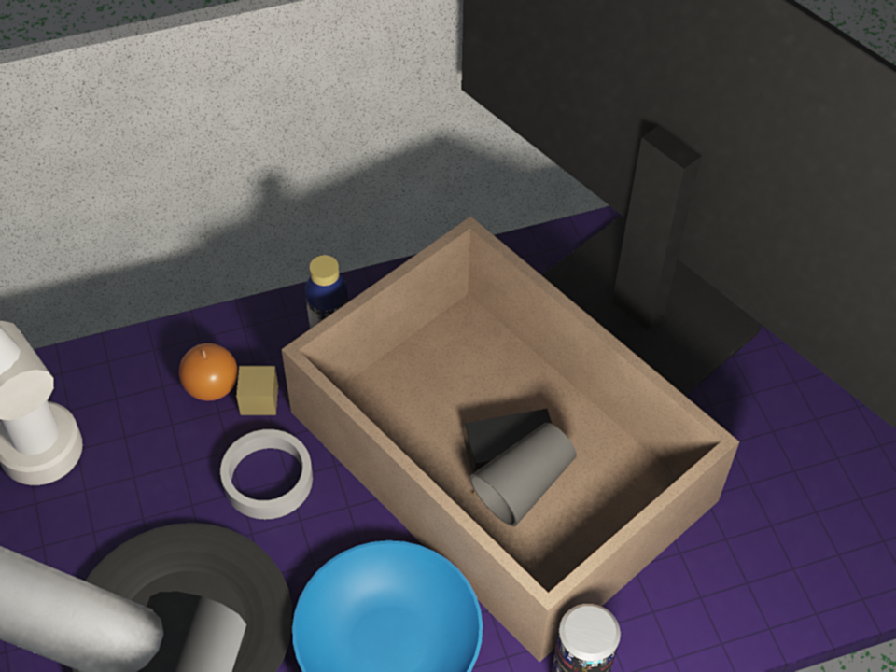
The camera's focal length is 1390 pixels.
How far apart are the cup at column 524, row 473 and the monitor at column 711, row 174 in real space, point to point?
I'd say 1.1 ft.
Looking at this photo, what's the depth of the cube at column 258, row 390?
Approximately 4.8 ft.
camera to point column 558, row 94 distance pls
Somewhere near 4.8 ft.
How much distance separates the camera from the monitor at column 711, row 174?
4.4 ft, roughly.
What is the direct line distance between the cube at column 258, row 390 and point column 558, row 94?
Estimated: 1.5 ft.
